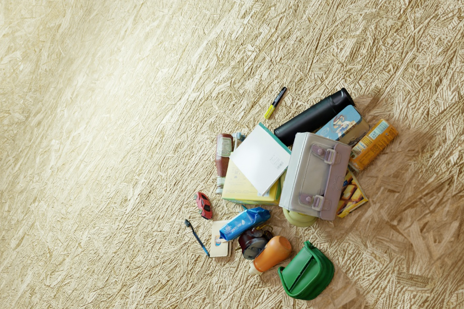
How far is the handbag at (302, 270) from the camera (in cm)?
101.8
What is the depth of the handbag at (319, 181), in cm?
98.7
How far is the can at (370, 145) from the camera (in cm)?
102.3
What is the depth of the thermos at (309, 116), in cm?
115.2
